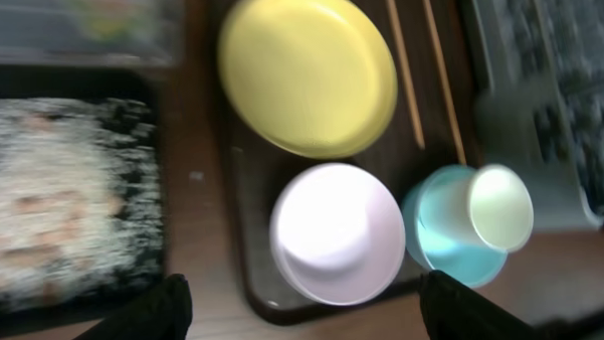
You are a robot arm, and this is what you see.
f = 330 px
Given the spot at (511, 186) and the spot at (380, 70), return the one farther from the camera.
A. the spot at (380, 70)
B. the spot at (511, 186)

A

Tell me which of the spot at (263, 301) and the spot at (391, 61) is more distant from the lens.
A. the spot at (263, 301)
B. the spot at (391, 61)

B

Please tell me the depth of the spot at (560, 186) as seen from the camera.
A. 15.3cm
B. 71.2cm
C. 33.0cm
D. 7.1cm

C

